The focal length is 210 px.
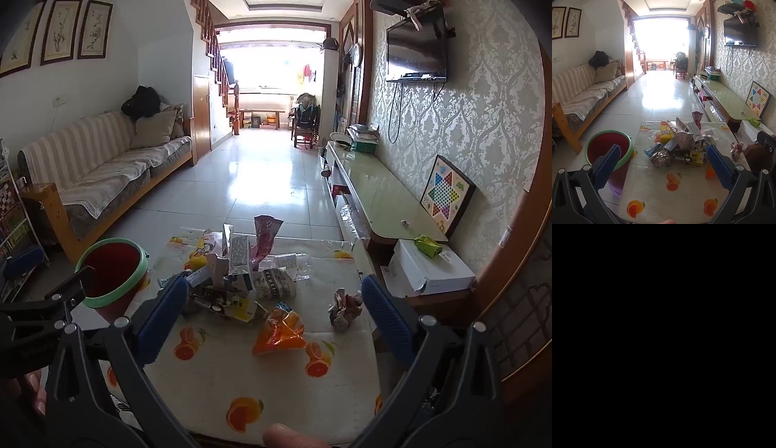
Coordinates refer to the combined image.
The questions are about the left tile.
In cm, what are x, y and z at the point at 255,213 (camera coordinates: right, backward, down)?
(-14.3, -156.3, -1.7)

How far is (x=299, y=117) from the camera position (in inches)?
119.15

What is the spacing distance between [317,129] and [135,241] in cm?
292.8

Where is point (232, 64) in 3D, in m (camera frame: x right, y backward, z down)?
(-0.796, -3.172, -2.834)

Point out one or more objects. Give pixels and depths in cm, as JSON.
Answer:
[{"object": "orange wrapper", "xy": [280, 333], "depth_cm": 30.9}, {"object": "paper wad", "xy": [343, 309], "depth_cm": 37.8}]

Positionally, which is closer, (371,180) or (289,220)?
(371,180)

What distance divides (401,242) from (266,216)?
53.2 centimetres

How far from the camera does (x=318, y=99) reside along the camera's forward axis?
294.6 centimetres

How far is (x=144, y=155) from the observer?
153.4 cm

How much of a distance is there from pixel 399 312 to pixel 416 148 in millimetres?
1339

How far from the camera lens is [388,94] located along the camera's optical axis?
131.2 centimetres

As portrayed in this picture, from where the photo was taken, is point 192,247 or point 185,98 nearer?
point 192,247

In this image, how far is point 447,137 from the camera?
0.722 m

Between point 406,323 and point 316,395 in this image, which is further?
point 316,395

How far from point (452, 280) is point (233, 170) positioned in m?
2.196

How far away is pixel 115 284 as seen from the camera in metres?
0.546

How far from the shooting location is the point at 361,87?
1.726 metres

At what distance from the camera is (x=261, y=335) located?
0.333 meters
